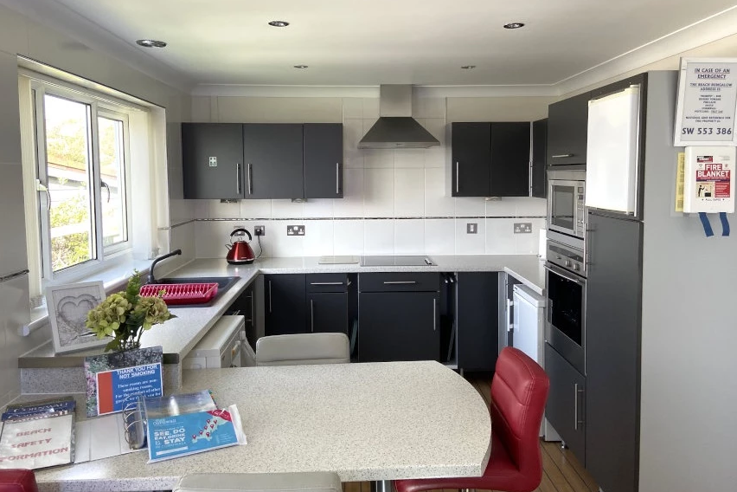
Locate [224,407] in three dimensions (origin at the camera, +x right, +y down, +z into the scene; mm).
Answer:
(-480, 537, 2177)

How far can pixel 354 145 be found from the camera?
211 inches

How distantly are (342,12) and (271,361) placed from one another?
1.58m

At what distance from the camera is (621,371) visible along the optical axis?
277 centimetres

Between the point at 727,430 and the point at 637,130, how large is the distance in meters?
1.26

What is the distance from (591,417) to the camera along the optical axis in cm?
312

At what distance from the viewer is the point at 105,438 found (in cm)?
197

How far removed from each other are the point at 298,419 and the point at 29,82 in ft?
6.59

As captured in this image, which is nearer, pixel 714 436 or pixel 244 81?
pixel 714 436

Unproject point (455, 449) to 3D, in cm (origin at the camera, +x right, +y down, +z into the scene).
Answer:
(24, 57, 182)

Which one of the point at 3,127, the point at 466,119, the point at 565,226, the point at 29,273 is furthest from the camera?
the point at 466,119

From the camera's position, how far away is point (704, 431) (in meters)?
2.64

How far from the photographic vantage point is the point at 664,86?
249cm

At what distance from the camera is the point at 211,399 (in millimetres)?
2167

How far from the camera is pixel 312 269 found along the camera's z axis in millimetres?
4837

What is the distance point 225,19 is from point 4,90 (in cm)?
105

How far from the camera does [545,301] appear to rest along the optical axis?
3.77 metres

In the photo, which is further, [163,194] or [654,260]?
[163,194]

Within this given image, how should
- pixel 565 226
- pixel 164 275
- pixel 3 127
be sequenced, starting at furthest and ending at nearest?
pixel 164 275 → pixel 565 226 → pixel 3 127

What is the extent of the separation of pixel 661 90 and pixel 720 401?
1.26 meters

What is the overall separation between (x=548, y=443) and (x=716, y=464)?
130 cm

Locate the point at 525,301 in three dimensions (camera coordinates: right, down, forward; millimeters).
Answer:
(976, 347, 4059)

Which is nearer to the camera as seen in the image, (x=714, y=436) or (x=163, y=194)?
(x=714, y=436)
